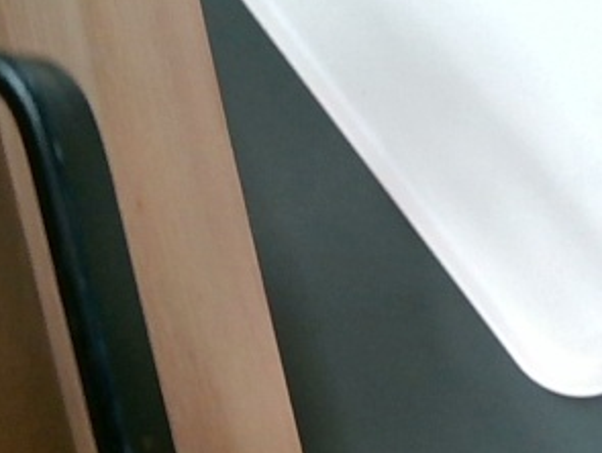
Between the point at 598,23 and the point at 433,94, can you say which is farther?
the point at 433,94

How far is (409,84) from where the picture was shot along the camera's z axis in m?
0.383

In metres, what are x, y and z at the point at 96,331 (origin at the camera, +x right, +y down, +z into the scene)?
(-0.032, 0.017, 0.131)

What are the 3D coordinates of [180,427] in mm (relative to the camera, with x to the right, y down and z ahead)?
(-29, 50, 198)

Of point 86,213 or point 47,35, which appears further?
point 47,35

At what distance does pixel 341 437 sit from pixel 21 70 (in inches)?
12.77

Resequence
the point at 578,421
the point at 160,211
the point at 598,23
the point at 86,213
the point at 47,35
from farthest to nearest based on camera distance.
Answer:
the point at 578,421 > the point at 598,23 > the point at 160,211 > the point at 47,35 > the point at 86,213

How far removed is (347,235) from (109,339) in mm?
285

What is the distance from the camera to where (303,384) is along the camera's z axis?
0.434 meters

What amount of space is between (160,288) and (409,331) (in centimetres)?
21.4

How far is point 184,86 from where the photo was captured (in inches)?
10.05

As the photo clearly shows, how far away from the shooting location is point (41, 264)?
176mm

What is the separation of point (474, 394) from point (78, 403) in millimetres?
254

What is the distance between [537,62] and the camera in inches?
13.87

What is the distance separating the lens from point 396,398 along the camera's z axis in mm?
406

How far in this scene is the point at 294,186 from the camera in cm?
42.4

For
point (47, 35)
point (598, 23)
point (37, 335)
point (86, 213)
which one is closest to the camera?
point (86, 213)

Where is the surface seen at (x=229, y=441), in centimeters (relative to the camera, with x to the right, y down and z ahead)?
(-1.9, 5.9, 21.6)

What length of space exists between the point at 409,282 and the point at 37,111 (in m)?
0.281

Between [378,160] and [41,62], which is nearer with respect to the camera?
[41,62]

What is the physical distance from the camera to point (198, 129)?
25.7 centimetres

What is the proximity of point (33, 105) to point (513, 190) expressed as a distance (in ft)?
0.875

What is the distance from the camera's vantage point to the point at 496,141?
0.365m
